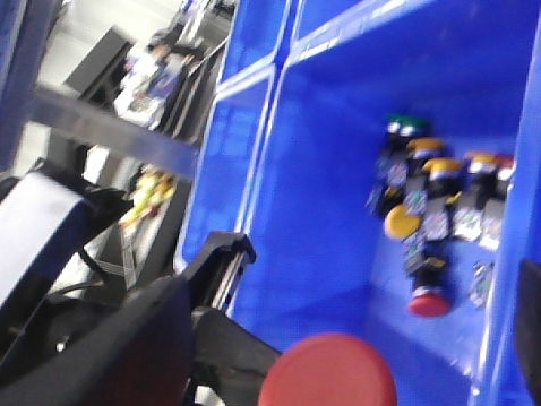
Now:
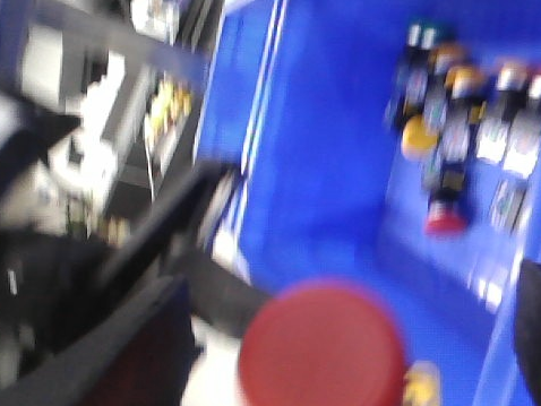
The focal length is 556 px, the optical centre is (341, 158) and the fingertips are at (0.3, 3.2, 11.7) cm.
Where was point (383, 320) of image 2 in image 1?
[377, 359]
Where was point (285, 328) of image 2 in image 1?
[297, 371]
